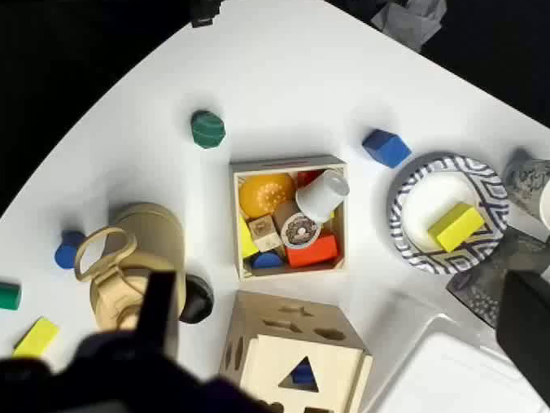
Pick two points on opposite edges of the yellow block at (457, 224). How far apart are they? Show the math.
Actual span ≈ 6.4 cm
Endpoints: (437, 242), (476, 209)
Span in pixels = √((476 - 437)² + (242 - 209)²) = 51 px
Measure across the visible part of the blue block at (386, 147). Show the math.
Actual span ≈ 5.1 cm
Endpoints: (371, 132), (401, 162)
Span in pixels = √((401 - 371)² + (162 - 132)²) = 42 px
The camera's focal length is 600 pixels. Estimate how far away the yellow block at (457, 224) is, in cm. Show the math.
Distance = focal length · actual span / span in pixels = 600 · 6.4 / 51 = 75.3 cm
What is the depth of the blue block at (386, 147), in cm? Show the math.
Distance = focal length · actual span / span in pixels = 600 · 5.1 / 42 = 72.9 cm
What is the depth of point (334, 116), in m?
0.732
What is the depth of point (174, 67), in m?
0.695
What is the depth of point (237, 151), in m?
0.731
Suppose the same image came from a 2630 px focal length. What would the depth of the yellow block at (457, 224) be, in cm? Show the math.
Distance = focal length · actual span / span in pixels = 2630 · 6.4 / 51 = 330.0 cm
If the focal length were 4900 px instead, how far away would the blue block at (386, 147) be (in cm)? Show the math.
Distance = focal length · actual span / span in pixels = 4900 · 5.1 / 42 = 595.0 cm
